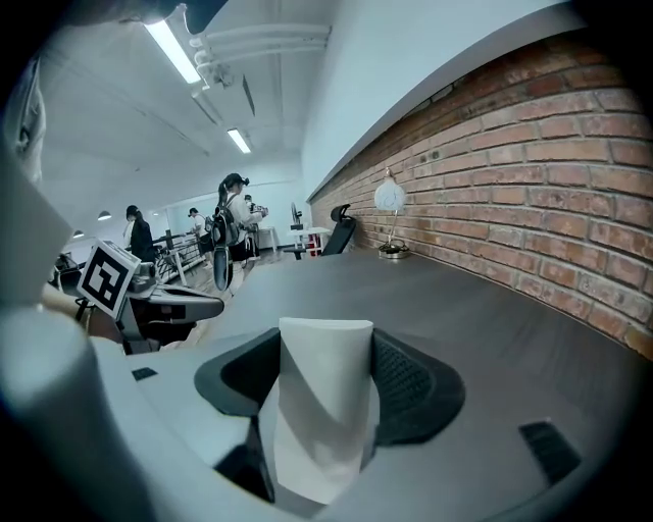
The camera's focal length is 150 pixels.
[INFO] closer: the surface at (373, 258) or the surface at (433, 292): the surface at (433, 292)
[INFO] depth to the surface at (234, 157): 3737 mm
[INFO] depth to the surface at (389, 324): 290 mm
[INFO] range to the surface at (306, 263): 753 mm
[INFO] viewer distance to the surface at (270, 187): 4317 mm
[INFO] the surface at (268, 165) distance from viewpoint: 4100 mm
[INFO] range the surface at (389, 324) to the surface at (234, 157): 5564 mm
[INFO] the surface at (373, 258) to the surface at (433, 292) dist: 369 mm
